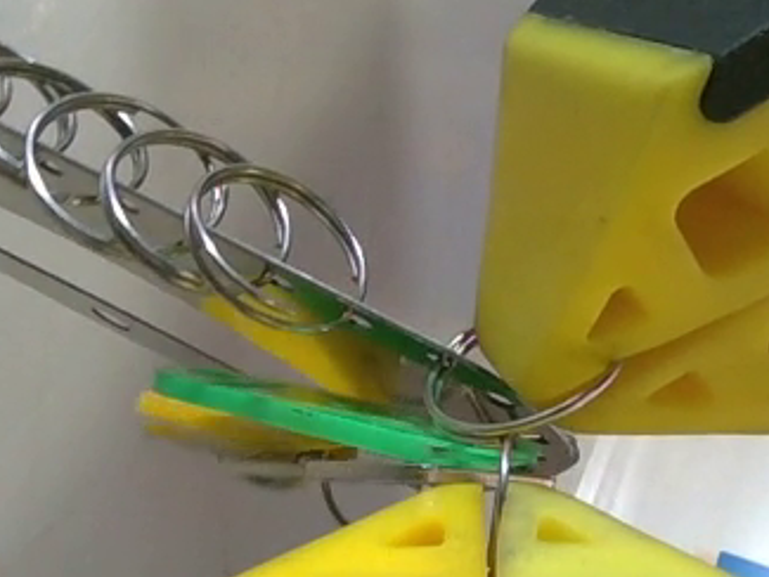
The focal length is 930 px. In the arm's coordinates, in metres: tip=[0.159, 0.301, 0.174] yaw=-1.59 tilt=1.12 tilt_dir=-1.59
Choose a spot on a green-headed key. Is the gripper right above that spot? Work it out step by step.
Green-headed key: at (294, 407)
Where the gripper would land: (350, 478)
Error right in the image ≈ 0.003 m
Error up in the image ≈ 0.003 m
Image right, in the arm's axes = (cos(yaw), sin(yaw)) = (cos(-1.59), sin(-1.59)) = (-0.019, -1.000)
Image up, in the arm's axes = (-sin(yaw), cos(yaw)) = (1.000, -0.019)
Move = error right × image right + error up × image up = 0.003 × (-0.019, -1.000) + 0.003 × (1.000, -0.019) = (0.003, -0.003) m
Target = tip + move = (0.159, 0.301) + (0.003, -0.003) = (0.162, 0.298) m
Distance to move = √(0.003² + (-0.003)²) = 0.004 m
Lined up (within 0.02 m)? 0.004 < 0.02, so yes
